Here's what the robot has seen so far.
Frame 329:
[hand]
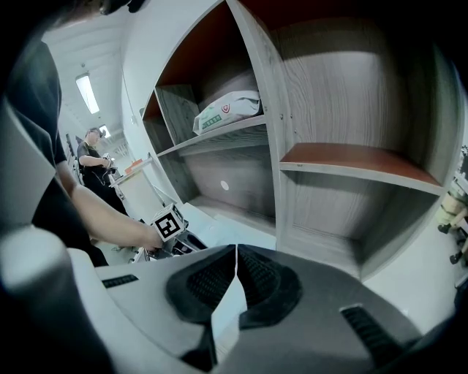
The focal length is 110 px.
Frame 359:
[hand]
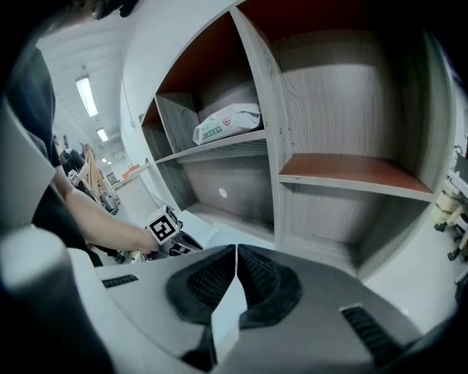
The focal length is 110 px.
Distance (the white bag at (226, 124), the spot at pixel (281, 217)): 209 mm
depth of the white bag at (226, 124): 184 mm
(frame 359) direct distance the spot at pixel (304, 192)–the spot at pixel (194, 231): 476 mm
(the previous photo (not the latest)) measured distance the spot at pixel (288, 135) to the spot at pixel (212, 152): 328 mm
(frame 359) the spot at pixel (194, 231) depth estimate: 482 mm
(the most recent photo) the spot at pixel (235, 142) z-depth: 170 mm
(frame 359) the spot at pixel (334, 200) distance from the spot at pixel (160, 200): 2373 mm
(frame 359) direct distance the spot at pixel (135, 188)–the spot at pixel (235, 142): 1193 mm
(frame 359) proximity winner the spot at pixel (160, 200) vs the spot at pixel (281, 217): the spot at pixel (281, 217)
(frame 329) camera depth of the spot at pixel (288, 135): 174 mm
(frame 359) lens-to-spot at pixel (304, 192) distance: 266 mm
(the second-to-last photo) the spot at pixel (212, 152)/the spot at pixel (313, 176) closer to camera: the spot at pixel (313, 176)
